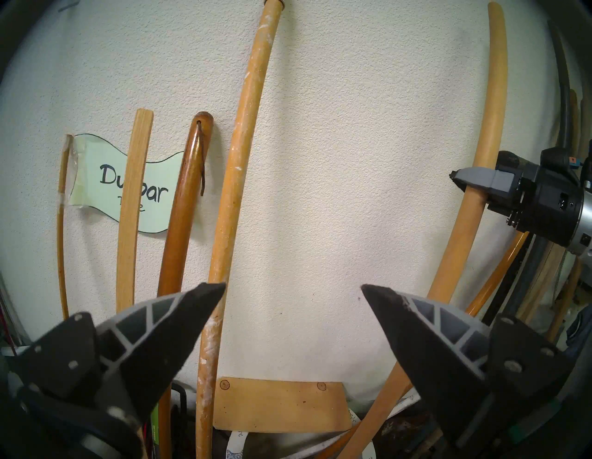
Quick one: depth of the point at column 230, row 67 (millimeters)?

Approximately 307 mm.

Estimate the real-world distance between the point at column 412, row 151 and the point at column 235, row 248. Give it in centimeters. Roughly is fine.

Estimated: 37 cm.

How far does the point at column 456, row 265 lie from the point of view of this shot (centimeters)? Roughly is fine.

Depth: 27 cm.

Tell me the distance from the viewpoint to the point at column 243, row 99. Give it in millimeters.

About 250 mm.

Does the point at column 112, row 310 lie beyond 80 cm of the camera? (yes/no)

no

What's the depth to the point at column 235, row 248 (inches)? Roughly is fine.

About 17 in from the camera.

